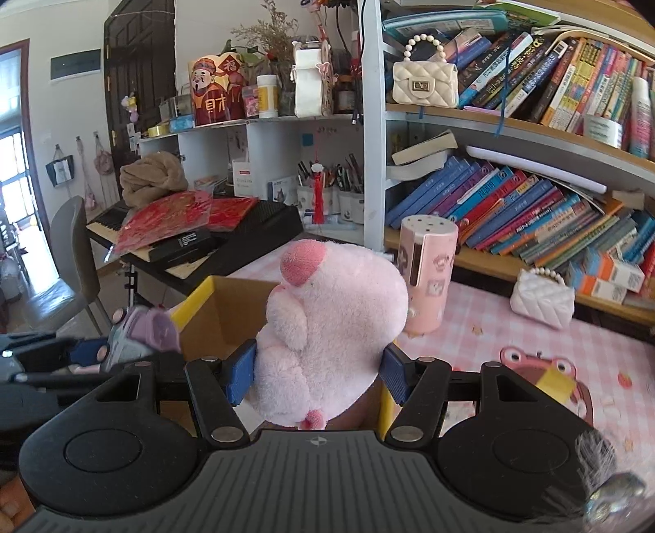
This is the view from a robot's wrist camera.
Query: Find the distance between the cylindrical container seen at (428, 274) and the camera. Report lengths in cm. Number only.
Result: 38.9
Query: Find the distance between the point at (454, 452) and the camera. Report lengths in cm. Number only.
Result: 4.8
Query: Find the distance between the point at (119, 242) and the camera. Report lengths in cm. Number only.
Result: 76.3
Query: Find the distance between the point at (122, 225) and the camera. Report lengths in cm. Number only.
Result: 83.9
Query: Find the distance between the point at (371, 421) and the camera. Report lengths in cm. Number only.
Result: 27.8
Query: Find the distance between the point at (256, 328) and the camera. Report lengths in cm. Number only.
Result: 39.9
